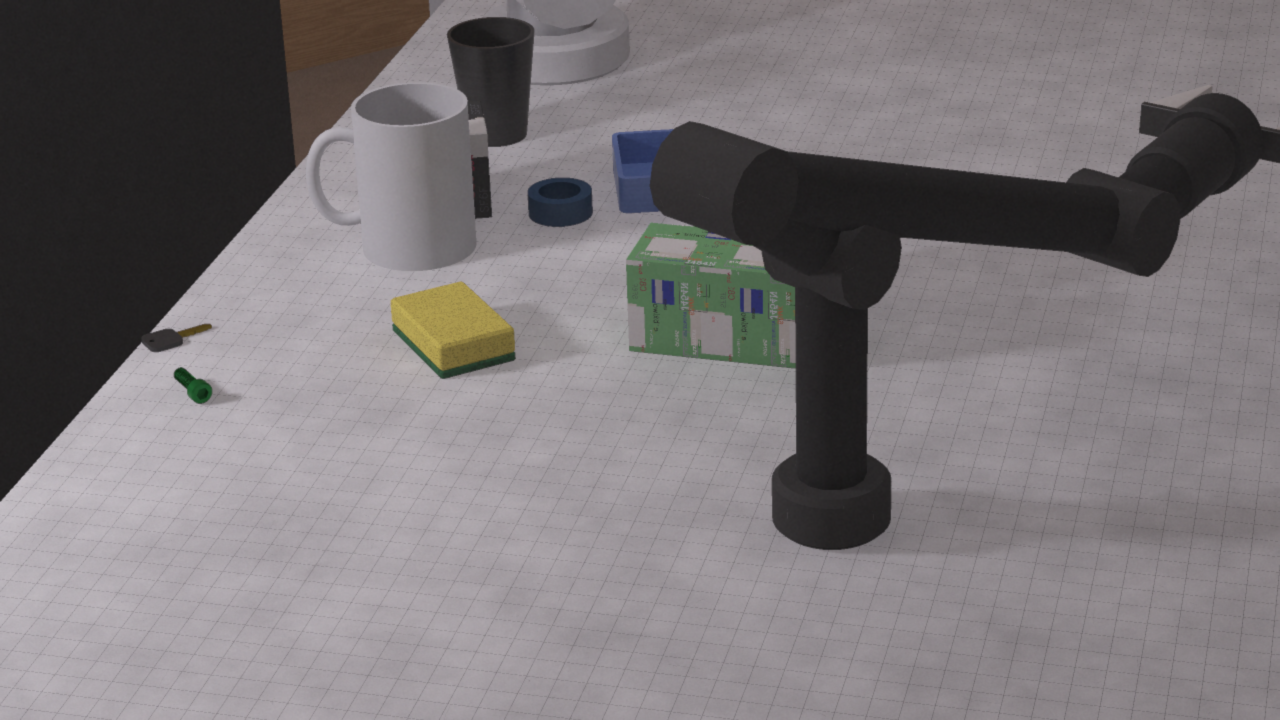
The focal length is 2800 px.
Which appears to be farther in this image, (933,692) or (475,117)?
(475,117)

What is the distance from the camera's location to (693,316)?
189.2 cm

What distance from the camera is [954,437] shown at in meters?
1.80

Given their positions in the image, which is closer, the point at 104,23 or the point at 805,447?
the point at 805,447

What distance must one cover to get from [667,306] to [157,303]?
37.14 inches

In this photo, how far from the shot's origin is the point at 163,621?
163.4 centimetres

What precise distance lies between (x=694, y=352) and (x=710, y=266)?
0.07 meters

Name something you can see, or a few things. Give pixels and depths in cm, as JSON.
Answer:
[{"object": "box", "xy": [707, 299], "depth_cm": 188.3}, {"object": "bolt", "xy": [193, 386], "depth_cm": 186.4}]

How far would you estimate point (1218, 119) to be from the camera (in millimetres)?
1852

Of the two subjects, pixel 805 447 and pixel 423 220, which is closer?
pixel 805 447

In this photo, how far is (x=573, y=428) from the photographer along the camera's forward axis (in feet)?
5.99

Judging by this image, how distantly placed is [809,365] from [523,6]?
0.79 meters

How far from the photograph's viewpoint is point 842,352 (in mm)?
1633

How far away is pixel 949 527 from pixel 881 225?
0.21m

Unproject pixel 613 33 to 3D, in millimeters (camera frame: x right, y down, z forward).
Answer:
(-22, -275, 2362)

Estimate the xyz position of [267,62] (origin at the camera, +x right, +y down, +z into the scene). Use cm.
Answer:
(-38.9, -31.1, 292.6)

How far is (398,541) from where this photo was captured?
1706mm

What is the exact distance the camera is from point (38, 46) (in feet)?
7.90
